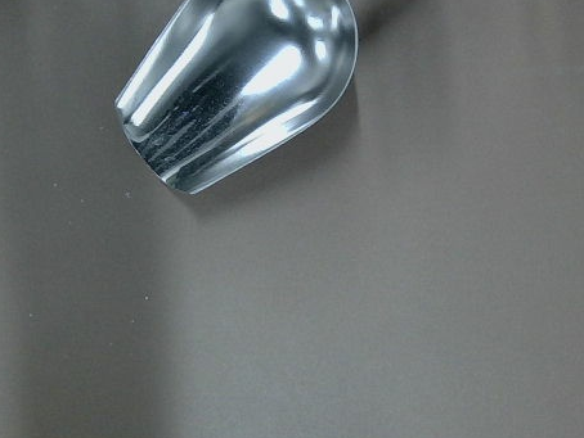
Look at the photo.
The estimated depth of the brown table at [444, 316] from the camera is 35.8 cm.
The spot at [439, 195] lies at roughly 35.4 cm from the camera.
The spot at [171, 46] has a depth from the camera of 32.0 cm.
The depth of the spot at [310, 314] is 35.6 cm.
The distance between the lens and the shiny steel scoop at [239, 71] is 32.3 cm.
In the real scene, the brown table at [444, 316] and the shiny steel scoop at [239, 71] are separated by 18.6 cm, point to point.
